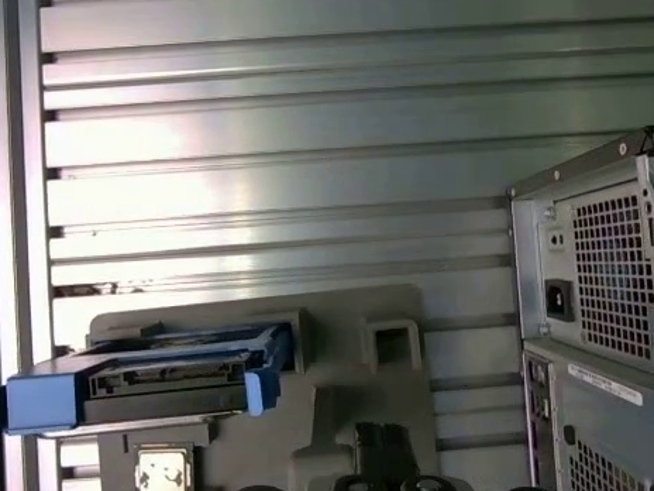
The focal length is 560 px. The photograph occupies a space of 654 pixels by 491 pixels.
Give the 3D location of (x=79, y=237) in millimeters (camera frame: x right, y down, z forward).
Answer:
(-166, -5, 379)

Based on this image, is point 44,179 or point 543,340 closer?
point 543,340

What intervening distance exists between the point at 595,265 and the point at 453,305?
0.107 meters

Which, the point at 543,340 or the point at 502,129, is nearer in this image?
the point at 543,340

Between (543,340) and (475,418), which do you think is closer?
(543,340)

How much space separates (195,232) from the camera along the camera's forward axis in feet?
1.241

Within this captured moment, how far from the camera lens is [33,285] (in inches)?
14.84

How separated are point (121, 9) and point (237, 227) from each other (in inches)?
6.74

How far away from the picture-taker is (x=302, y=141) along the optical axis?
0.379m

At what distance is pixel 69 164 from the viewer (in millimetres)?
380

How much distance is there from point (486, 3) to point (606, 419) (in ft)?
0.920

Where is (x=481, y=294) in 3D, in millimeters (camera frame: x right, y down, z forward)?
(104, 33, 374)

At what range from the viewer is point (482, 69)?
38.0cm

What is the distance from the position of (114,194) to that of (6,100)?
0.317 ft

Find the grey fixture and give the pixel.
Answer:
(367, 376)

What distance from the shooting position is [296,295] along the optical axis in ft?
1.215

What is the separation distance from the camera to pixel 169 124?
38.1 centimetres

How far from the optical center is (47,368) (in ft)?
0.774
